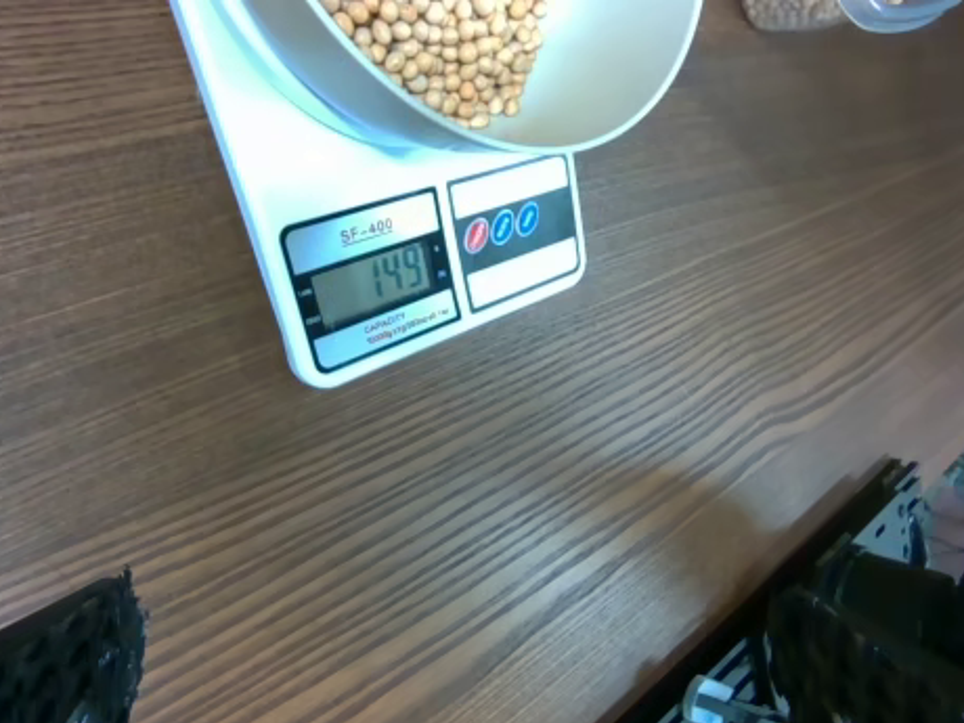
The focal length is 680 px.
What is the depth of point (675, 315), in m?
0.39
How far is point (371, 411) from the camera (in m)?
0.28
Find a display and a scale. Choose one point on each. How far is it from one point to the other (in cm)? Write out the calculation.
Display: pixel (380, 281), depth ≈ 26.0 cm
Scale: pixel (418, 239), depth ≈ 26.7 cm
Difference across the image ≈ 2.2 cm
Depth difference = 26.7 - 26.0 = 0.7 cm
Distance = √(difference across the image² + depth difference²) = √(2.2² + 0.7²) = 2.3 cm
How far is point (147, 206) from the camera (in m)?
0.23
